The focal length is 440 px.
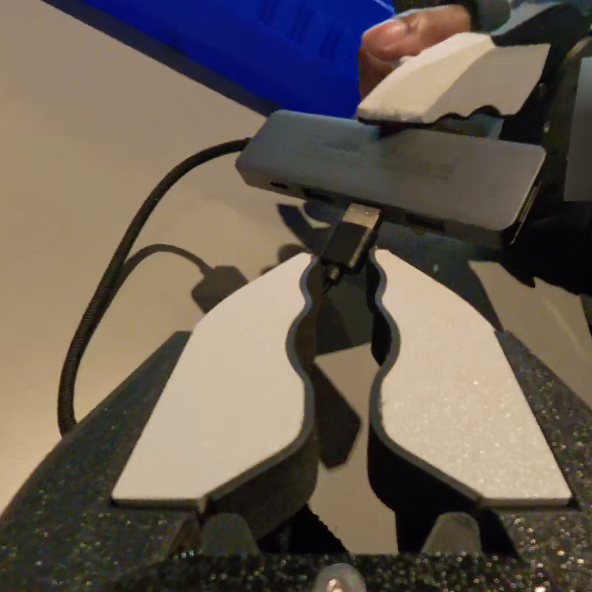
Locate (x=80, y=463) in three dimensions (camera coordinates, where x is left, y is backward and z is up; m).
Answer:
(0.032, -0.072, -0.026)

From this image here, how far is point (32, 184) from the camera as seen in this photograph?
218mm

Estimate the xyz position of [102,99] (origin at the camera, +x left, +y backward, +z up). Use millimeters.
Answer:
(110, -274, 116)

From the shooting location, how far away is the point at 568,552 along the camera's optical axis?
2.12 inches

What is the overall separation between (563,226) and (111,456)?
0.341 metres

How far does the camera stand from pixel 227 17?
312 millimetres

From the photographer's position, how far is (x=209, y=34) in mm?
325

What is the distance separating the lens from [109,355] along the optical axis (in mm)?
183

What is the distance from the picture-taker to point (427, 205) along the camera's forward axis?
0.428 feet

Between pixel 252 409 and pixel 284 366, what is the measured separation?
12mm

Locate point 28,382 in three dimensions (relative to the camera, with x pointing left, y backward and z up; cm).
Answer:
(9.2, -16.7, -3.0)

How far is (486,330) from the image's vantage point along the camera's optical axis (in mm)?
93

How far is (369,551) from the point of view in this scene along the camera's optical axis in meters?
0.173

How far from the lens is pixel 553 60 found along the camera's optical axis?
175 millimetres
